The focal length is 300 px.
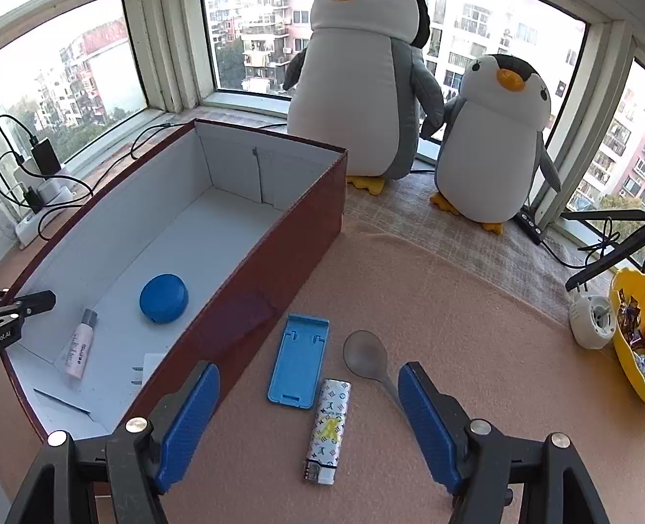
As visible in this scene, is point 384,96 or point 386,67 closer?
point 386,67

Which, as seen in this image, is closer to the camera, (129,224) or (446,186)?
(129,224)

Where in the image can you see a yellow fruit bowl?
(627, 362)

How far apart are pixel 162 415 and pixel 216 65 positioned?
2.209 feet

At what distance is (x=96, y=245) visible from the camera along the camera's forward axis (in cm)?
23.7

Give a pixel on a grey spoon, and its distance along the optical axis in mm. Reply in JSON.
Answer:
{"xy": [366, 355], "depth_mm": 241}

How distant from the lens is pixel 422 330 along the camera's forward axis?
0.848 ft

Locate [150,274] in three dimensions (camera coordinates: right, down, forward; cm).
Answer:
(-18.4, 1.1, 28.4)

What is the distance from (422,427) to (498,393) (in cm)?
20.0

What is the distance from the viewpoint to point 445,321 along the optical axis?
265 mm

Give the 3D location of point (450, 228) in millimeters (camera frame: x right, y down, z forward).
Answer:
(158, -44, 345)

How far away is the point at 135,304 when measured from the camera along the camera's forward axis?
0.26 metres

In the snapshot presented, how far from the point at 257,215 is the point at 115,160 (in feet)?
1.18

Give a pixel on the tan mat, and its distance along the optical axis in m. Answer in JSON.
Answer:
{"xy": [452, 318], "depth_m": 0.267}

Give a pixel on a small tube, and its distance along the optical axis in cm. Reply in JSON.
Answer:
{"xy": [78, 344], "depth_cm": 21.0}

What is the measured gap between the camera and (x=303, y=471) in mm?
182

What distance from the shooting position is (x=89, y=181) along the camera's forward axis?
0.41 metres

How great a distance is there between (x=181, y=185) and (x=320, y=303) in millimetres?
217

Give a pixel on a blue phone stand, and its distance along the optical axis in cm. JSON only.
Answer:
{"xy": [299, 358], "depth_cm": 23.5}

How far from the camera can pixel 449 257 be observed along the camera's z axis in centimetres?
31.6

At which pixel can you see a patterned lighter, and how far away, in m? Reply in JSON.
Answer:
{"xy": [328, 431], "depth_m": 0.194}

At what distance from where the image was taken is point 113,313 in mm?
253
